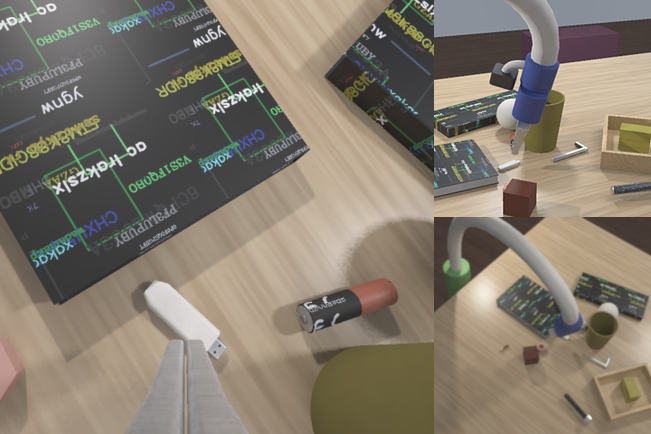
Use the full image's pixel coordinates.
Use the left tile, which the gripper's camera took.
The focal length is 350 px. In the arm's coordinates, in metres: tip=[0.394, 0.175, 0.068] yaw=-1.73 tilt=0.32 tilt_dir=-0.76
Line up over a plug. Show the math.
Plug: pixel (183, 317)
Spot straight below the gripper: (172, 343)
Gap right in the image ≈ 0.004 m
Gap up in the image ≈ 0.012 m
Image right, in the arm's axes = (cos(yaw), sin(yaw)) = (cos(-1.73), sin(-1.73)) = (-0.159, -0.987)
Image up, in the arm's axes = (-sin(yaw), cos(yaw)) = (0.987, -0.159)
Move = gap right × image right + gap up × image up = 0.004 × (-0.159, -0.987) + 0.012 × (0.987, -0.159) = (0.011, -0.006) m
Goal = tip + move = (0.394, 0.175) + (0.011, -0.006) = (0.405, 0.169) m
Distance to move = √(0.011² + (-0.006)²) = 0.013 m
Already lined up (within 0.02 m)? 0.013 < 0.02, so yes
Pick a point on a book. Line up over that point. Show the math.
Book: pixel (98, 120)
Spot straight below the gripper: (172, 343)
Gap right in the image ≈ -0.038 m
Gap up in the image ≈ 0.103 m
Image right, in the arm's axes = (cos(yaw), sin(yaw)) = (cos(-1.73), sin(-1.73)) = (-0.159, -0.987)
Image up, in the arm's axes = (-sin(yaw), cos(yaw)) = (0.987, -0.159)
Move = gap right × image right + gap up × image up = -0.038 × (-0.159, -0.987) + 0.103 × (0.987, -0.159) = (0.108, 0.021) m
Goal = tip + move = (0.394, 0.175) + (0.108, 0.021) = (0.502, 0.196) m
Distance to move = √(0.108² + 0.021²) = 0.110 m
Already lined up (within 0.02 m)? 0.110 ≥ 0.02, so no
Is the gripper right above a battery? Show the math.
Battery: pixel (346, 304)
Spot straight below the gripper: (172, 343)
Gap right in the image ≈ 0.084 m
Gap up in the image ≈ 0.017 m
Image right, in the arm's axes = (cos(yaw), sin(yaw)) = (cos(-1.73), sin(-1.73)) = (-0.159, -0.987)
Image up, in the arm's axes = (-sin(yaw), cos(yaw)) = (0.987, -0.159)
Move = gap right × image right + gap up × image up = 0.084 × (-0.159, -0.987) + 0.017 × (0.987, -0.159) = (0.003, -0.086) m
Goal = tip + move = (0.394, 0.175) + (0.003, -0.086) = (0.397, 0.089) m
Distance to move = √(0.003² + (-0.086)²) = 0.086 m
Lined up (within 0.02 m)? 0.086 ≥ 0.02, so no
